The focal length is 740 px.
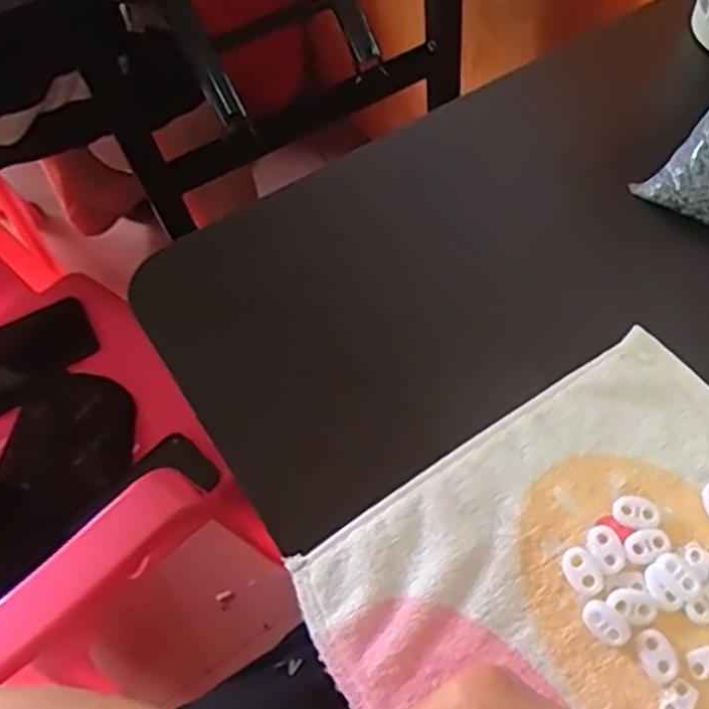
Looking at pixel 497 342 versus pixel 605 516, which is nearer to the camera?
pixel 605 516

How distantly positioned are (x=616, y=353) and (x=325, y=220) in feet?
0.636

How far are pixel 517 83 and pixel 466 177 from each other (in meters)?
0.068

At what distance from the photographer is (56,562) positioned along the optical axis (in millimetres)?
630

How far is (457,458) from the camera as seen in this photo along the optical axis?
14.20 inches

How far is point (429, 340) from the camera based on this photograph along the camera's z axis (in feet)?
1.814

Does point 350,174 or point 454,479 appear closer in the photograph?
point 454,479

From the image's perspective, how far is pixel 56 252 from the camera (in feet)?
4.730

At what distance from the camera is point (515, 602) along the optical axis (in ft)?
1.064

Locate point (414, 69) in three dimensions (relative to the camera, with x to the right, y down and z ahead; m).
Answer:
(0.075, -0.332, 0.862)

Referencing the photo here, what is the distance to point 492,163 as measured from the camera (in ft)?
1.610

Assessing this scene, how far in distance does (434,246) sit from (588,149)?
13.4 centimetres

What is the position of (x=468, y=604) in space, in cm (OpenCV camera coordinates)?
(5.2, 11.3, 32.6)

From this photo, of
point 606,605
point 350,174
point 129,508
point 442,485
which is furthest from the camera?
point 129,508

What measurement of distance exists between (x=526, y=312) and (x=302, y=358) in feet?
0.579

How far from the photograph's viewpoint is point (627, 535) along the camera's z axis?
0.330m

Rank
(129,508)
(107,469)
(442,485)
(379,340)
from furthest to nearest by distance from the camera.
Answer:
(107,469)
(129,508)
(379,340)
(442,485)

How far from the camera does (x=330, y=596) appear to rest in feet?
1.106

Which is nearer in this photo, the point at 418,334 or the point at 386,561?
the point at 386,561

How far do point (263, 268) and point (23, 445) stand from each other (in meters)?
0.580

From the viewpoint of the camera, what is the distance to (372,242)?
48.7cm

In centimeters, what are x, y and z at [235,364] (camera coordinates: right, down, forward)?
(-7.4, 0.7, 49.6)

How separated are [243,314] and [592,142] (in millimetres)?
273
